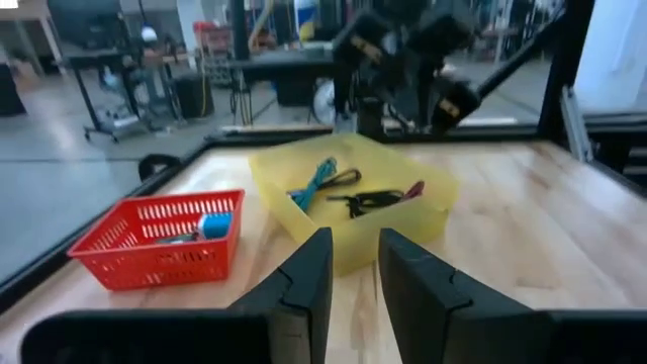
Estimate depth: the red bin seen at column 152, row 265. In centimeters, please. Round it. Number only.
33
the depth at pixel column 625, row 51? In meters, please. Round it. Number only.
2.64
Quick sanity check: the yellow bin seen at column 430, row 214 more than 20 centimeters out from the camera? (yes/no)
Yes.
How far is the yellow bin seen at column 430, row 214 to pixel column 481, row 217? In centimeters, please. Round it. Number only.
10
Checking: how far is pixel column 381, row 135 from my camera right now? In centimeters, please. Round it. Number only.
69
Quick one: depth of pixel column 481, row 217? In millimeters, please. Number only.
423
